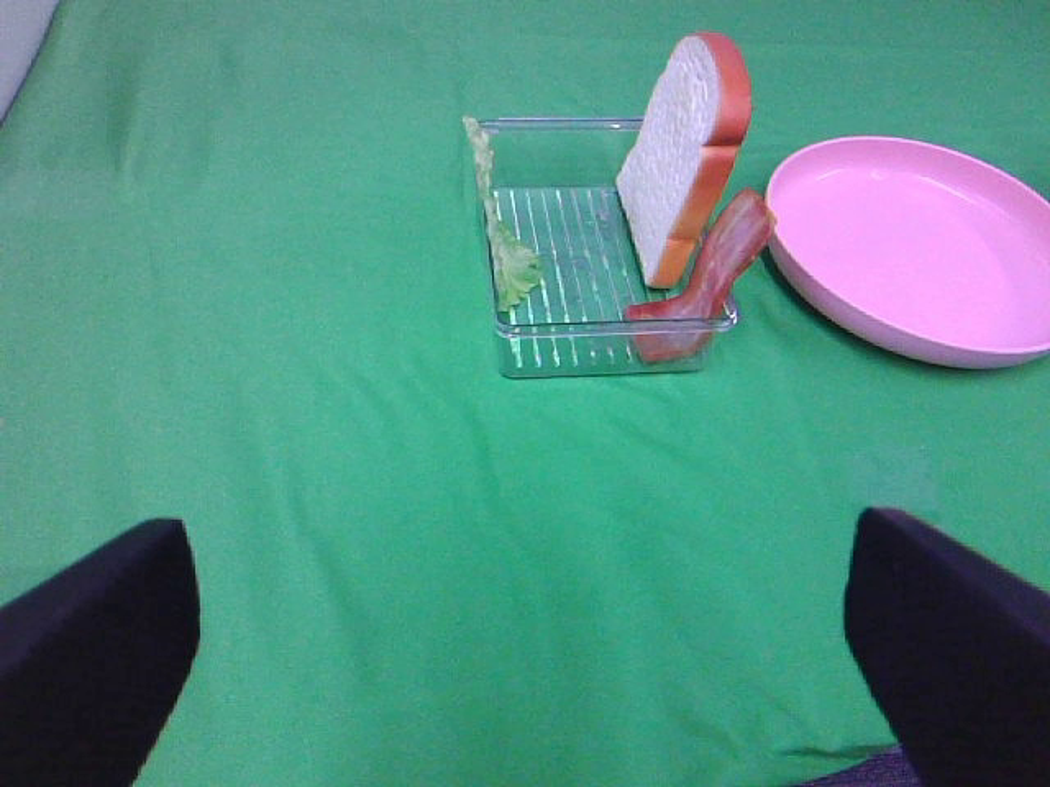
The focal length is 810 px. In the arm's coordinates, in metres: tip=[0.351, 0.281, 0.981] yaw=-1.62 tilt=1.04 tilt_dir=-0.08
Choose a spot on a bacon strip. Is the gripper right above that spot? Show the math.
Bacon strip: at (742, 230)
Spot straight below the gripper: below the picture
Offset right in the picture: about 0.132 m
Offset up in the picture: about 0.278 m
Picture right, in the arm's axes = (cos(yaw), sin(yaw)) = (cos(-1.62), sin(-1.62)) = (-0.049, -0.999)
Picture up, in the arm's axes = (-sin(yaw), cos(yaw)) = (0.999, -0.049)
Move = offset right * picture right + offset up * picture up = 0.132 * (-0.049, -0.999) + 0.278 * (0.999, -0.049) = (0.271, -0.145) m
Goal = tip + move = (0.351, 0.281) + (0.271, -0.145) = (0.622, 0.136) m
Length of the move = sqrt(0.271^2 + (-0.145)^2) = 0.307 m
Lined up (within 0.02 m)? 0.307 >= 0.02, so no
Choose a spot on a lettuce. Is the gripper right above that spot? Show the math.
Lettuce: at (515, 263)
Spot straight below the gripper: below the picture
Offset right in the picture: about 0.014 m
Offset up in the picture: about 0.321 m
Picture right, in the arm's axes = (cos(yaw), sin(yaw)) = (cos(-1.62), sin(-1.62)) = (-0.049, -0.999)
Picture up, in the arm's axes = (-sin(yaw), cos(yaw)) = (0.999, -0.049)
Move = offset right * picture right + offset up * picture up = 0.014 * (-0.049, -0.999) + 0.321 * (0.999, -0.049) = (0.320, -0.030) m
Goal = tip + move = (0.351, 0.281) + (0.320, -0.030) = (0.671, 0.251) m
Length of the move = sqrt(0.320^2 + (-0.030)^2) = 0.321 m
Lined up (within 0.02 m)? 0.321 >= 0.02, so no
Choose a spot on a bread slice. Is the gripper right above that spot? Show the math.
Bread slice: at (680, 163)
Spot straight below the gripper: below the picture
Offset right in the picture: about 0.105 m
Offset up in the picture: about 0.332 m
Picture right, in the arm's axes = (cos(yaw), sin(yaw)) = (cos(-1.62), sin(-1.62)) = (-0.049, -0.999)
Picture up, in the arm's axes = (-sin(yaw), cos(yaw)) = (0.999, -0.049)
Move = offset right * picture right + offset up * picture up = 0.105 * (-0.049, -0.999) + 0.332 * (0.999, -0.049) = (0.327, -0.121) m
Goal = tip + move = (0.351, 0.281) + (0.327, -0.121) = (0.678, 0.160) m
Length of the move = sqrt(0.327^2 + (-0.121)^2) = 0.349 m
Lined up (within 0.02 m)? 0.349 >= 0.02, so no
